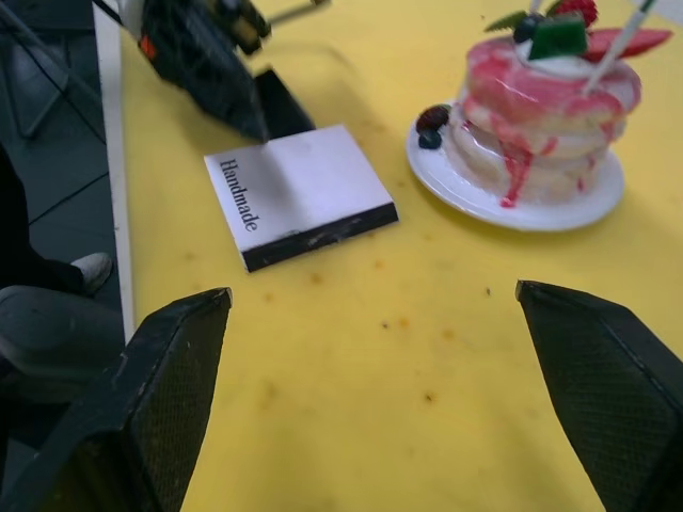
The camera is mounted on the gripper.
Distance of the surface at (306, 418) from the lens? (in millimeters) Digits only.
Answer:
153
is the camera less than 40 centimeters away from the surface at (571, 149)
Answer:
Yes
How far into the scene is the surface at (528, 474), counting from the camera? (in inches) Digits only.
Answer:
5.6
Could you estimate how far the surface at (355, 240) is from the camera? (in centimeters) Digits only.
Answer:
21.0
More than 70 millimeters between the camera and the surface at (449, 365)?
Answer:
Yes
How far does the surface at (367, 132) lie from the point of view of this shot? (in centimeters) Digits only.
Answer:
26.9
